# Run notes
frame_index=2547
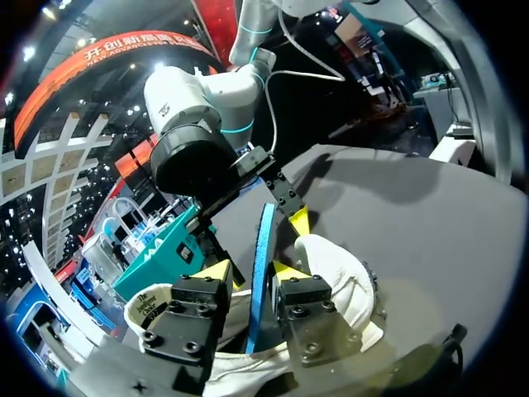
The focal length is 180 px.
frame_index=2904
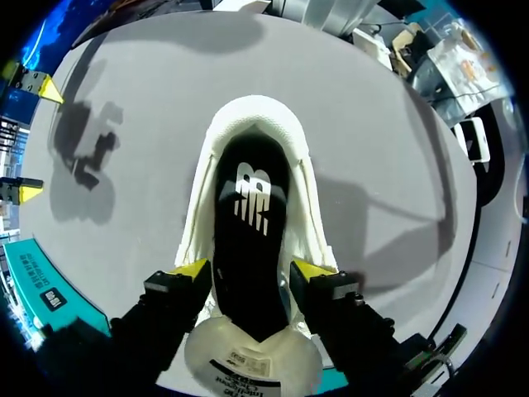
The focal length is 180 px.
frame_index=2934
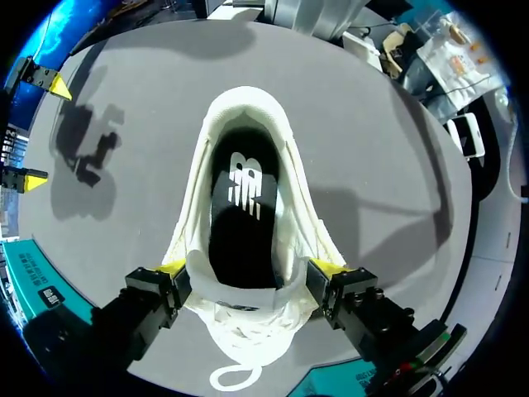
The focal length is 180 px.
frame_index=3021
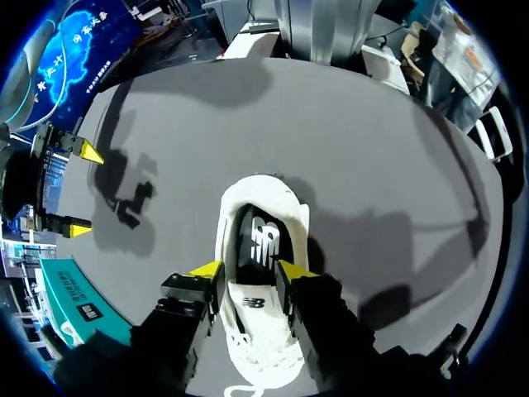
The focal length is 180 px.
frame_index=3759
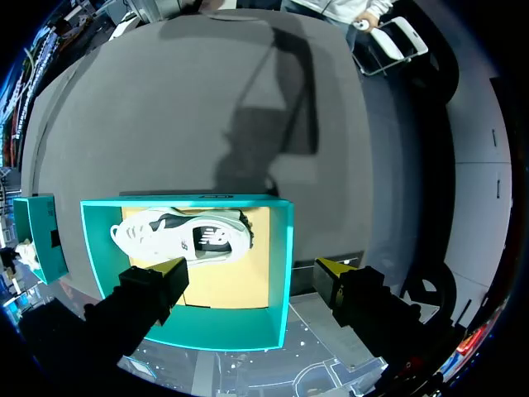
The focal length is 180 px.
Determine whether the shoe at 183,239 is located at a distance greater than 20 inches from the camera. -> no
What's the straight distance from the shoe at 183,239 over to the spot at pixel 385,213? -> 62.6 inches
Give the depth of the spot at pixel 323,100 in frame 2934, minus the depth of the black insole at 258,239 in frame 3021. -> 1.4 inches
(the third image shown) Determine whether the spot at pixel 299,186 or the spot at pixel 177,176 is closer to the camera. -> the spot at pixel 299,186
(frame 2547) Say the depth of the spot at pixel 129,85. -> 129.2 inches
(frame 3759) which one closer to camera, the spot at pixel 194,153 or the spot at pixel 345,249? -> the spot at pixel 194,153
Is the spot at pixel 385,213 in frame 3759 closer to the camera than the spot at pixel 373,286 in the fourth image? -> no
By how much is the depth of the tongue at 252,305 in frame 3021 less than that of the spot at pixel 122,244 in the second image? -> 2.3 inches
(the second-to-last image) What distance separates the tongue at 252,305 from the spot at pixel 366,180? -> 8.2 inches
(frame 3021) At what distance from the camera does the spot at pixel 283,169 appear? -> 9.0 inches
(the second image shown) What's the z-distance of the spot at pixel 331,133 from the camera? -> 7.7 inches
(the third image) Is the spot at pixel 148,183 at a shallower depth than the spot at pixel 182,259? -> no
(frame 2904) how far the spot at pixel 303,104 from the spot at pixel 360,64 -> 6.6 inches
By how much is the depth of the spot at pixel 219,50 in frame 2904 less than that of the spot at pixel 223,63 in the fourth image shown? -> 3.9 inches
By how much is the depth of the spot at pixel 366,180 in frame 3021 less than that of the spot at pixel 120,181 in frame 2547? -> 200.9 inches
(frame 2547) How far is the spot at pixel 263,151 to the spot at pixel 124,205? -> 259.7 inches
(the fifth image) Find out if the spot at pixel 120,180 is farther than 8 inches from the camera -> yes
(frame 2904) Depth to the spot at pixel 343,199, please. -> 7.7 inches
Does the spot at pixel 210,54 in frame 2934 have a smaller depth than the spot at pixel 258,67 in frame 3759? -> yes
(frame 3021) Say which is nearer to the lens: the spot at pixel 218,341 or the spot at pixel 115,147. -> the spot at pixel 218,341
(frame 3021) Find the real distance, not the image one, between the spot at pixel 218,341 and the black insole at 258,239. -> 7.7 inches
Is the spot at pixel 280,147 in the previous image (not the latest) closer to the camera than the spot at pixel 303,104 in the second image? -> no
